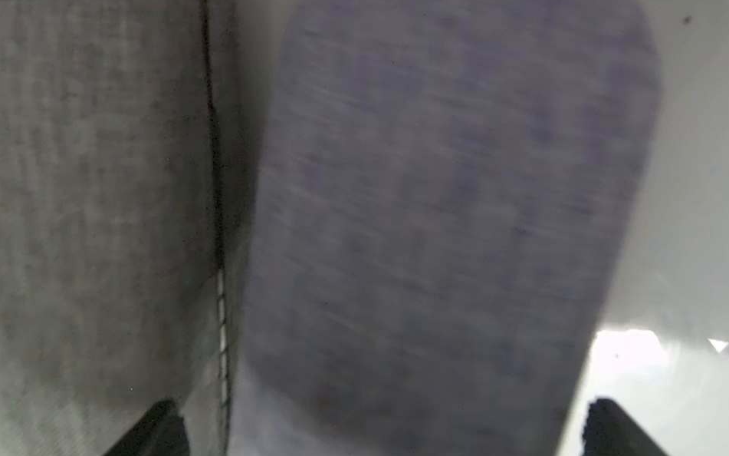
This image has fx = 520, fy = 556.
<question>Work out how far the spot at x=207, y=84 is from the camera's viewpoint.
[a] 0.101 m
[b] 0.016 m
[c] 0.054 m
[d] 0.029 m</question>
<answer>[a]</answer>
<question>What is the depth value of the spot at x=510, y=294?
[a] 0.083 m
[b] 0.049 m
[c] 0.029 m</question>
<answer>[a]</answer>
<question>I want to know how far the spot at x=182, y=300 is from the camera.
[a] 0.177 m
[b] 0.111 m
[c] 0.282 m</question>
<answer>[b]</answer>
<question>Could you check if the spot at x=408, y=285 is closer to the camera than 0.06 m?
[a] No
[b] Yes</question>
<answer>[a]</answer>
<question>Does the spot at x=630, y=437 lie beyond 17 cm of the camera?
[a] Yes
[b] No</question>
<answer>[b]</answer>
